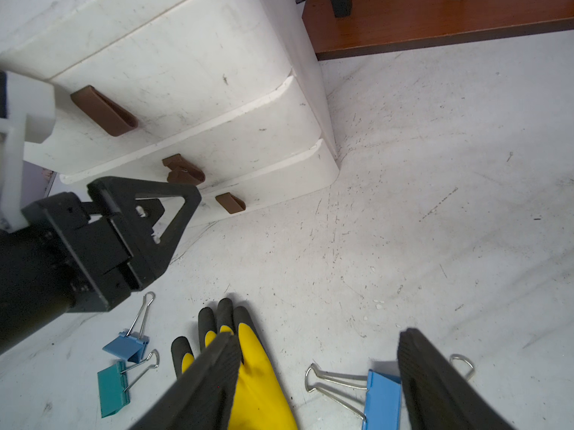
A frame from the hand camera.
If something is placed just left of the glove seen at x=261, y=408 in the picture, is it on the side of the glove seen at x=261, y=408 that faces the blue metal binder clip seen at x=381, y=415?
Answer: no
Supposing the image were spun a quarter turn four times, would the glove seen at x=261, y=408 lie to the left or right of the blue metal binder clip seen at x=381, y=415?
Answer: left
